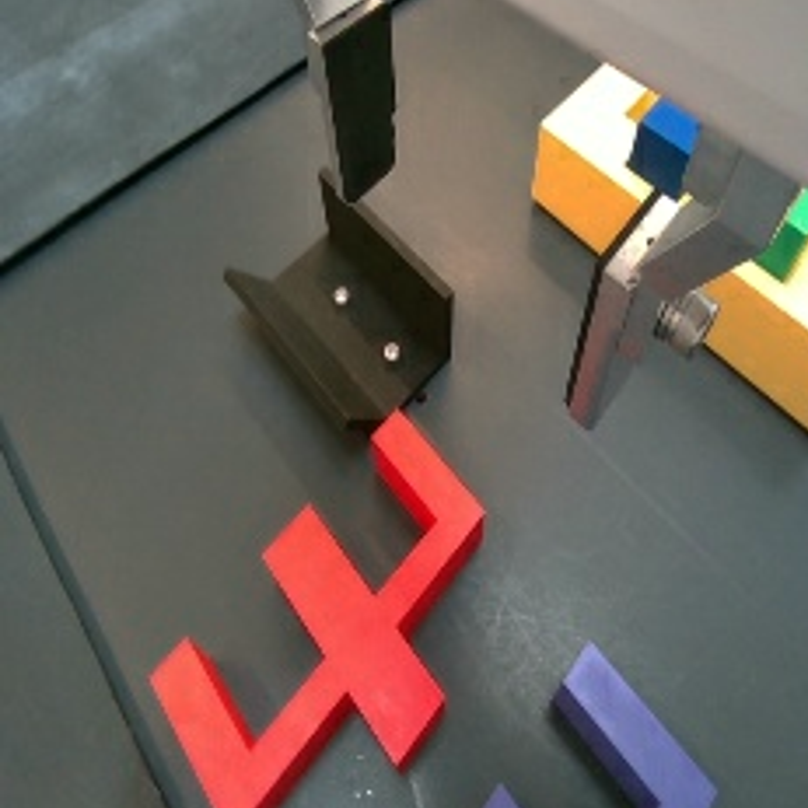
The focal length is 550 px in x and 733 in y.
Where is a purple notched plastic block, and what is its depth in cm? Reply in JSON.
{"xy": [669, 792], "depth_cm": 22.8}
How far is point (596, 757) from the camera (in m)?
0.26
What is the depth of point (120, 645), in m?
0.28
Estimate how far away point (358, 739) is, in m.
0.26
